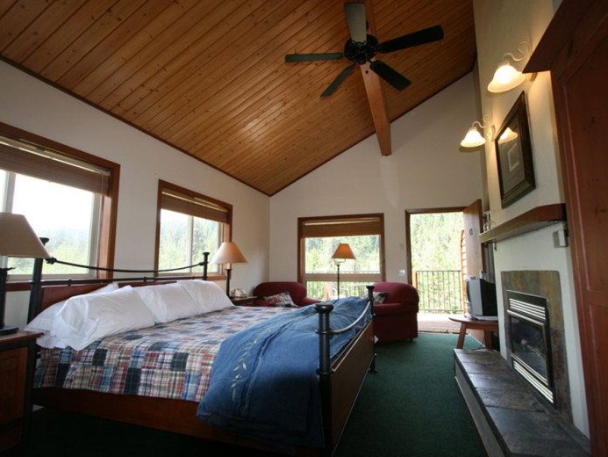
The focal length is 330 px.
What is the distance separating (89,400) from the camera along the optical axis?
2.10m

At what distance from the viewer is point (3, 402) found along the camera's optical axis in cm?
185

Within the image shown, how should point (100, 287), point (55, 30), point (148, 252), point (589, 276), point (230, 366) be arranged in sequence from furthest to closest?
point (148, 252), point (100, 287), point (55, 30), point (230, 366), point (589, 276)

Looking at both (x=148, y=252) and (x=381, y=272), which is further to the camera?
(x=381, y=272)

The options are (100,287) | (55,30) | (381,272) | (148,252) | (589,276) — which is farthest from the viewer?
(381,272)

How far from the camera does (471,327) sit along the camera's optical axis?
10.9 feet

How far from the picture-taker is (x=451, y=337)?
4.97 m

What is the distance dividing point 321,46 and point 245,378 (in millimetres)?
3439

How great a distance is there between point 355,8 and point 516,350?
9.37 ft

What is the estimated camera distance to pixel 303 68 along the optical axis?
3829 millimetres

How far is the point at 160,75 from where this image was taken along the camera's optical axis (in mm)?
3016

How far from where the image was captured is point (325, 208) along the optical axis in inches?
244

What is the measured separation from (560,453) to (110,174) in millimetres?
3748

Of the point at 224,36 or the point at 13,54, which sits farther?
the point at 224,36

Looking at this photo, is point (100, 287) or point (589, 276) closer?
point (589, 276)

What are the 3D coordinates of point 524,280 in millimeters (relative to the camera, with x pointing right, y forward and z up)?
(1569, 2367, -373)

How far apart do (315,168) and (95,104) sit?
3954mm

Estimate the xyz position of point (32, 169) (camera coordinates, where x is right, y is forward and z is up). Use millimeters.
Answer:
(-2118, 2546, 462)

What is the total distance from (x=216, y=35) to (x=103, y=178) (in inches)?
66.5

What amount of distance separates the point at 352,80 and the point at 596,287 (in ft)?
12.5

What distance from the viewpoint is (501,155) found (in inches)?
112

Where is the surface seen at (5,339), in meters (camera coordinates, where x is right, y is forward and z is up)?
(-1.72, 1.88, -0.64)

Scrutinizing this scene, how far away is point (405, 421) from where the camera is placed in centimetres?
237
